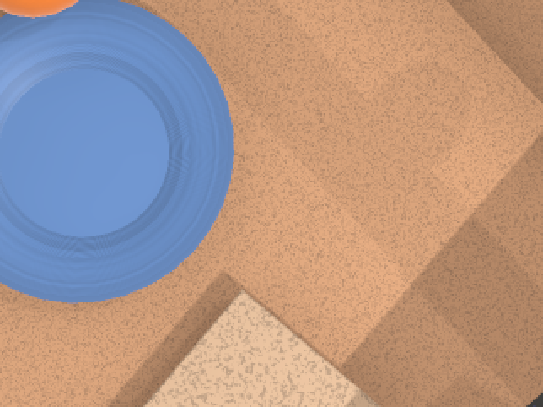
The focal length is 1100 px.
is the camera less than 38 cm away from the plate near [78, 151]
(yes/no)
no
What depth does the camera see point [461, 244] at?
Its depth is about 53.5 cm.
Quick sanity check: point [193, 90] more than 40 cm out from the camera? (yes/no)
yes
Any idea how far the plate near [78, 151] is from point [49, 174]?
Approximately 1.8 cm.
